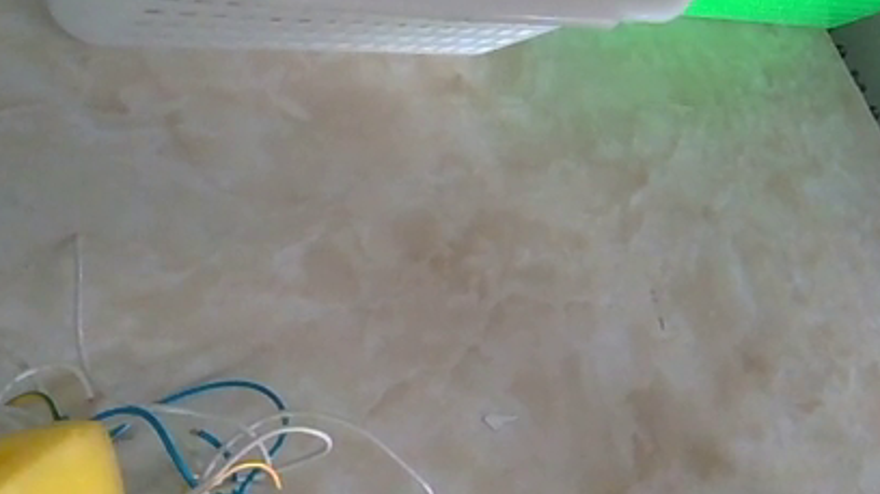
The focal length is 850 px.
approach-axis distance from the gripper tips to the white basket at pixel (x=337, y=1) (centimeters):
16.6
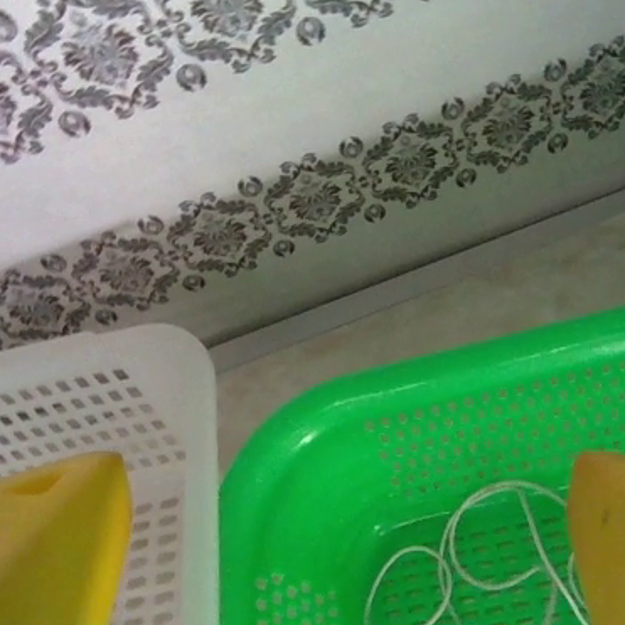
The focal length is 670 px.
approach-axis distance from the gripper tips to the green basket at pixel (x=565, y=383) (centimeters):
14.9
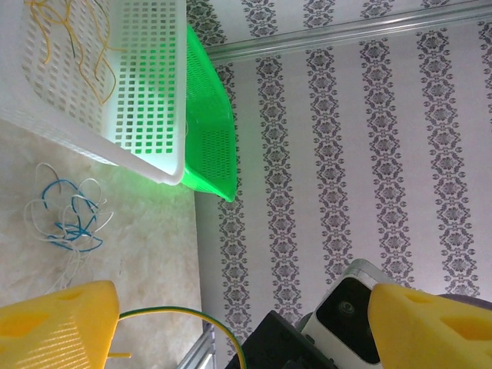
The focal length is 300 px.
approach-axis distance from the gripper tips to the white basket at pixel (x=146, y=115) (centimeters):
35.0
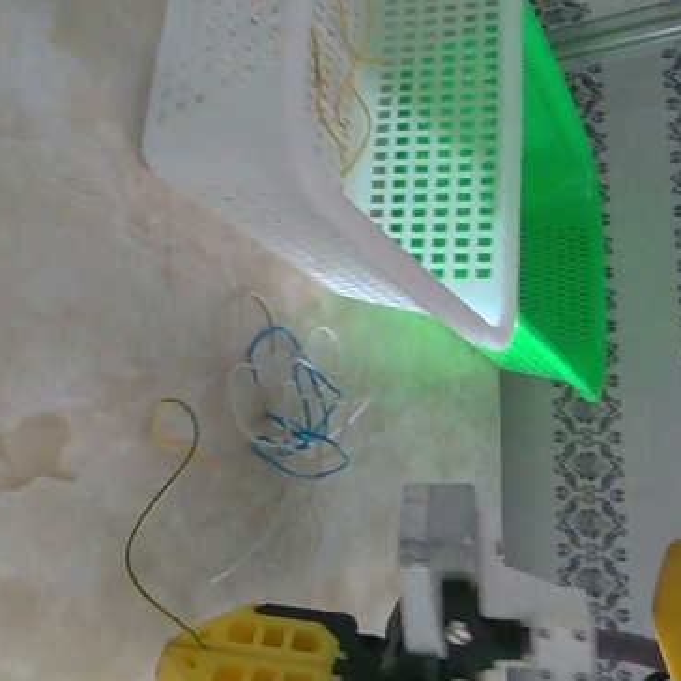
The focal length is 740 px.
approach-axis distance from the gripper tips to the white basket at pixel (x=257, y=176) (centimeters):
19.9
